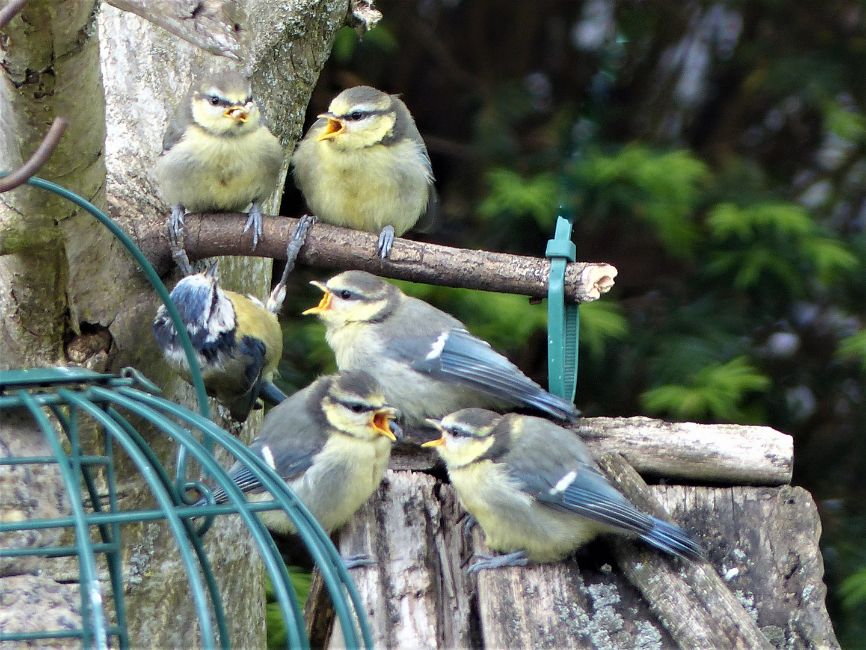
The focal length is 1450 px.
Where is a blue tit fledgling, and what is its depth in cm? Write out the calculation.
Pixel: (539, 489)
Edges: (428, 442), (696, 559)
Size in pixels = sqrt((696 - 428)**2 + (559 - 442)**2) = 292 px
Actual size ~ 9.8 cm
Distance = focal length * actual size / size in pixels = 1450 * 9.8 / 292 = 48.7 cm
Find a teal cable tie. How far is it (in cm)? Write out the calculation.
Pixel: (562, 314)
Edges: (560, 206), (564, 399)
Size in pixels = sqrt((564 - 560)**2 + (399 - 206)**2) = 193 px
Actual size ~ 7.1 cm
Distance = focal length * actual size / size in pixels = 1450 * 7.1 / 193 = 53.3 cm
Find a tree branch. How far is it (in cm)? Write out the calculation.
Pixel: (365, 256)
Edges: (141, 232), (611, 283)
Size in pixels = sqrt((611 - 141)**2 + (283 - 232)**2) = 473 px
Actual size ~ 18.4 cm
Distance = focal length * actual size / size in pixels = 1450 * 18.4 / 473 = 56.4 cm
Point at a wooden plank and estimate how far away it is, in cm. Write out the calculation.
Pixel: (664, 451)
Edges: (401, 445), (792, 451)
Size in pixels = sqrt((792 - 401)**2 + (451 - 445)**2) = 391 px
Actual size ~ 14.2 cm
Distance = focal length * actual size / size in pixels = 1450 * 14.2 / 391 = 52.7 cm
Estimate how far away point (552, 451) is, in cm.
48.9
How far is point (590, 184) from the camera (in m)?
0.734
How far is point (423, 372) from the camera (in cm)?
54.5
